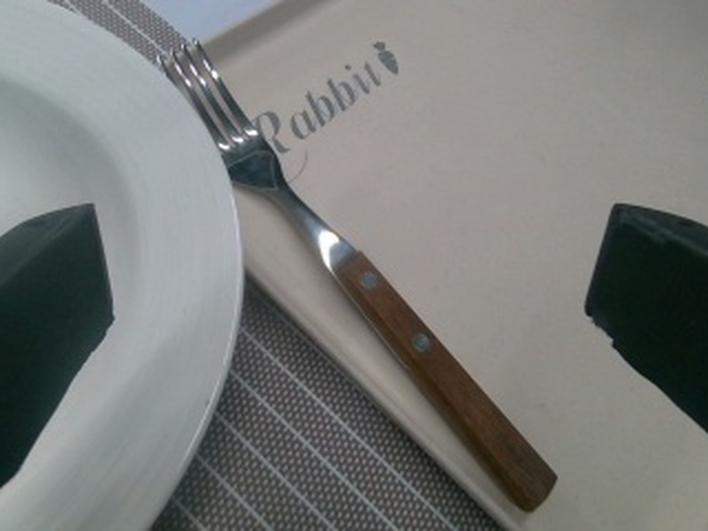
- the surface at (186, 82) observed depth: 19.0 cm
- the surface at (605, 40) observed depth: 26.9 cm
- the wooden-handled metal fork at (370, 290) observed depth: 16.5 cm
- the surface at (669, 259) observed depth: 7.5 cm
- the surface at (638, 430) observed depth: 18.2 cm
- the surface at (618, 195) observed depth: 22.7 cm
